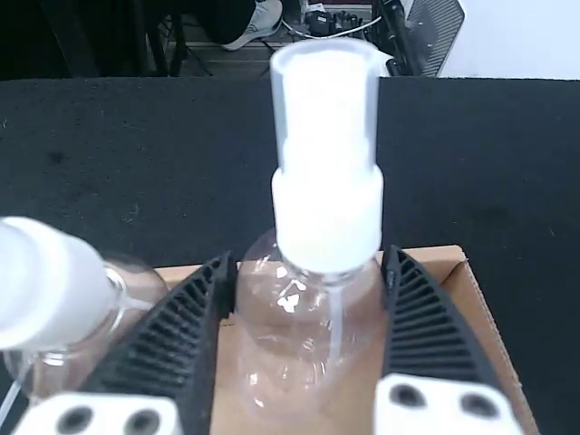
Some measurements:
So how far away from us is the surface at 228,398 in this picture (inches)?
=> roughly 7 inches
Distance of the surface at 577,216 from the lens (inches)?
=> roughly 9 inches
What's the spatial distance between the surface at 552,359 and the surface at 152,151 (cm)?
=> roughly 23 centimeters
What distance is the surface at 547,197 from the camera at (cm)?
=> roughly 23 centimeters
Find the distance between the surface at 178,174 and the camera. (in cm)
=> roughly 23 centimeters
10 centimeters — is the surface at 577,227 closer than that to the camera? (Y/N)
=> N
